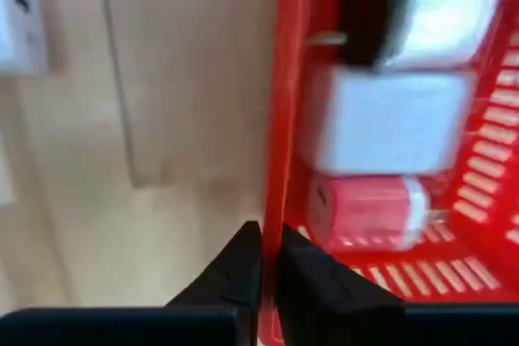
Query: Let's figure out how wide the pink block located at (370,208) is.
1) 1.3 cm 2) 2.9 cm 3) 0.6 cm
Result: 2
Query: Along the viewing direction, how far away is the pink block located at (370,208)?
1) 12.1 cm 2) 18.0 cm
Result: 1
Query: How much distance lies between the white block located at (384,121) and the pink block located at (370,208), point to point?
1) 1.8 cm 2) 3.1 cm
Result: 2
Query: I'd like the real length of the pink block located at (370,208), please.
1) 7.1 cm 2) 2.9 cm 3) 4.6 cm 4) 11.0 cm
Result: 3
